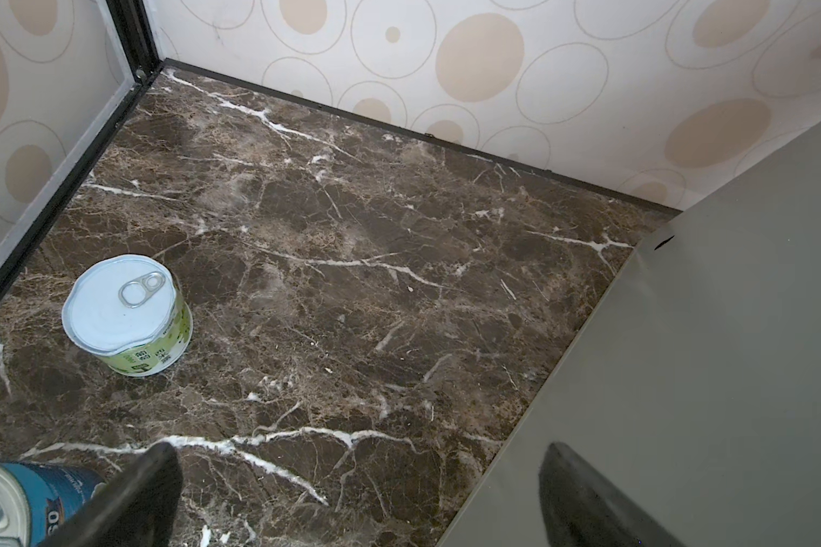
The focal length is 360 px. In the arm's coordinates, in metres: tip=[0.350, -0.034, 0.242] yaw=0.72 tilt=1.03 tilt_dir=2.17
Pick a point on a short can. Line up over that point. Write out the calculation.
Short can: pixel (127, 319)
Spot straight below the gripper: (299, 490)
Gap right in the picture ≈ -0.136 m
Gap up in the picture ≈ 0.101 m
Picture right, in the arm's axes = (cos(yaw), sin(yaw)) = (cos(0.72), sin(0.72)) = (0.752, 0.659)
Picture up, in the arm's axes = (-sin(yaw), cos(yaw)) = (-0.659, 0.752)
Move = gap right × picture right + gap up × picture up = -0.136 × (0.752, 0.659) + 0.101 × (-0.659, 0.752) = (-0.169, -0.014) m
Goal = tip + move = (0.350, -0.034) + (-0.169, -0.014) = (0.181, -0.048) m
Distance to move = √((-0.169)² + (-0.014)²) = 0.170 m
Lined up before moving (within 0.02 m)? 0.170 ≥ 0.02, so no
